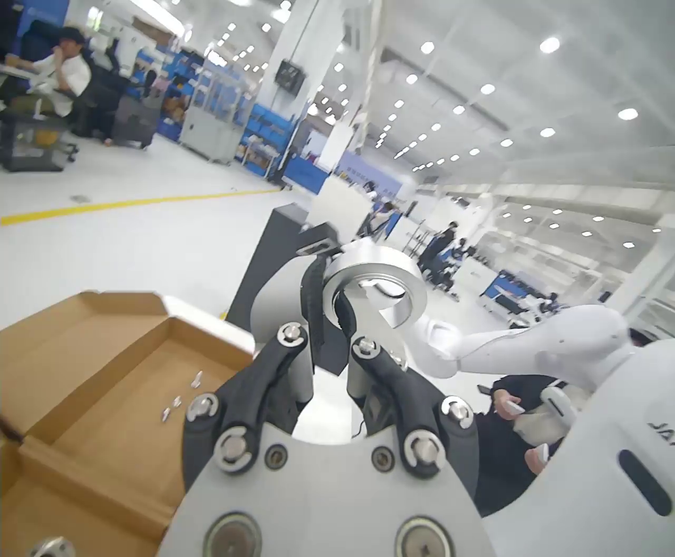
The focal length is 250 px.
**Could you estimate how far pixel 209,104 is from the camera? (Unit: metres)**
Looks like 4.876 metres.

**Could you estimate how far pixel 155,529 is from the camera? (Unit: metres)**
Looks like 0.281 metres.

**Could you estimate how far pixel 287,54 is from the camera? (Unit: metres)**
Looks like 5.066 metres.

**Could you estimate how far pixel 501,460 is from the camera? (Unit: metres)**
Looks like 0.929 metres.

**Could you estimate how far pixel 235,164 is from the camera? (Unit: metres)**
Looks like 6.354 metres.

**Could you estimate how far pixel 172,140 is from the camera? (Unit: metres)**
Looks like 5.249 metres.

